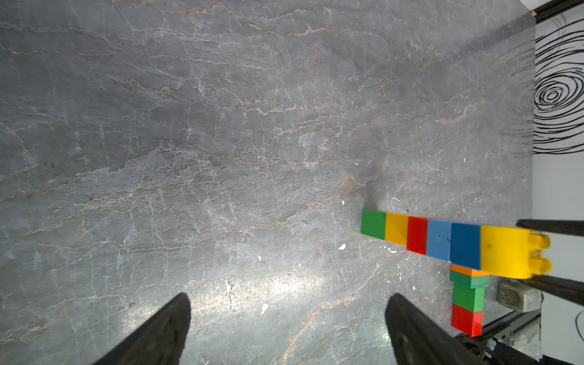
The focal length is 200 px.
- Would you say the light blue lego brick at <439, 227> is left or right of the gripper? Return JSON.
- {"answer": "right"}
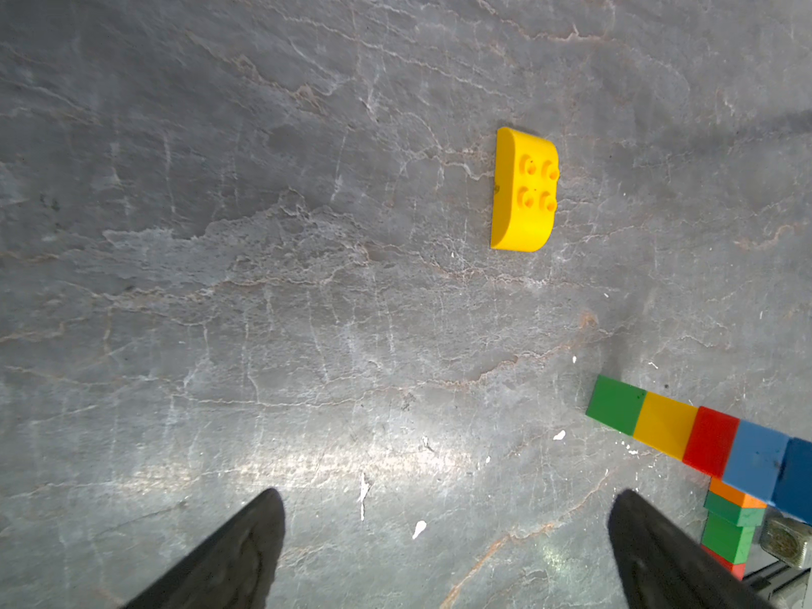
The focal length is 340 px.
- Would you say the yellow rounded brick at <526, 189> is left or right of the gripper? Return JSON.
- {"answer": "right"}
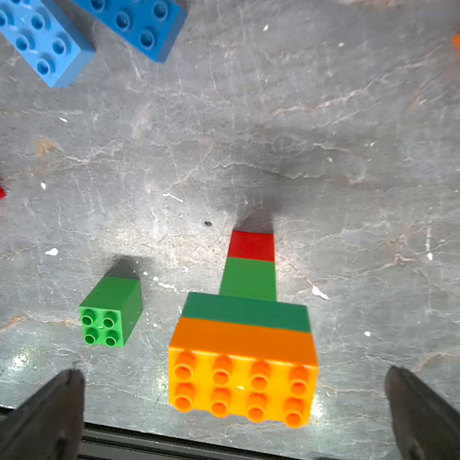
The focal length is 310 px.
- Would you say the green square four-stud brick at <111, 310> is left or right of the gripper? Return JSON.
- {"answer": "left"}
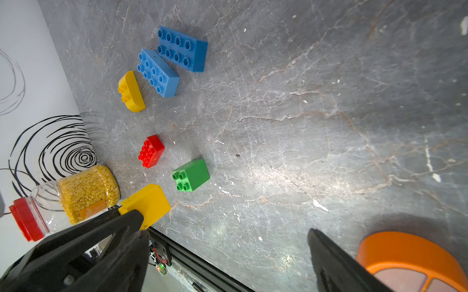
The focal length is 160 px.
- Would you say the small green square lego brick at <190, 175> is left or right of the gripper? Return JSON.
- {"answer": "left"}
